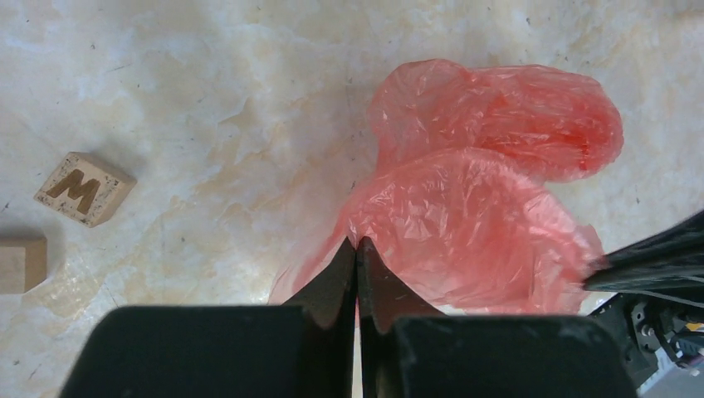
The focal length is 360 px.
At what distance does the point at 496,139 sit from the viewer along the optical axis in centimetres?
18.7

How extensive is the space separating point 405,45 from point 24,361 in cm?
32.1

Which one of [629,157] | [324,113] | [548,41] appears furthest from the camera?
[629,157]

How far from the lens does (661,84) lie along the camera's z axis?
391 mm

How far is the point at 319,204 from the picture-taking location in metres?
0.262

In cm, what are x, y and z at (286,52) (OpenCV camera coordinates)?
(-4.9, -10.0, 24.5)

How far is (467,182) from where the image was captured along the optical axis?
0.165m

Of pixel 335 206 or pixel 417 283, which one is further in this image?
pixel 335 206

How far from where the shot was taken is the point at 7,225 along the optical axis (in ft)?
0.648

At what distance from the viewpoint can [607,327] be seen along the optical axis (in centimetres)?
38.5

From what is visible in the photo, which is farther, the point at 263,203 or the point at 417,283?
the point at 263,203

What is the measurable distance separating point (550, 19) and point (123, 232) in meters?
0.387

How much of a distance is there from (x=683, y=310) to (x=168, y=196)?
1.784ft

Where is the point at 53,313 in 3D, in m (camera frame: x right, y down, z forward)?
(-0.179, 0.068, 0.208)

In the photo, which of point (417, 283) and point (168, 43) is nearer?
point (417, 283)

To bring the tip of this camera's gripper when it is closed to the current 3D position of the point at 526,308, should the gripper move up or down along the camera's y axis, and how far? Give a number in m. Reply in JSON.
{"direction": "down", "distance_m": 0.034}

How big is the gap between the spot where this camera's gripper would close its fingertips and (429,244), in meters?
0.034

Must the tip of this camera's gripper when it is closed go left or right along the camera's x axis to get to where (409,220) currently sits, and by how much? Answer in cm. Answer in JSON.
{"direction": "right", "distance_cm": 2.2}

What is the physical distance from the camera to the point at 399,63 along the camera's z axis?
0.907 ft

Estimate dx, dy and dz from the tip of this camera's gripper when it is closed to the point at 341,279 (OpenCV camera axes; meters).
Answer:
(-0.004, 0.003, -0.051)

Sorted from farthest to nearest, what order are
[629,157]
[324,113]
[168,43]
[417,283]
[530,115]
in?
[629,157] → [324,113] → [168,43] → [530,115] → [417,283]

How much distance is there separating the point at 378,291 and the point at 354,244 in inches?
1.94

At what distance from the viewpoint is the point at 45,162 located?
20.1 centimetres

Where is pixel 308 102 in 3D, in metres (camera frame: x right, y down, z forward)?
(-0.035, -0.068, 0.253)

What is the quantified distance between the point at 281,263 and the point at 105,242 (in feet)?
0.355

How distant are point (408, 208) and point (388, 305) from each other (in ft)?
0.258

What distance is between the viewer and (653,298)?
40.0cm
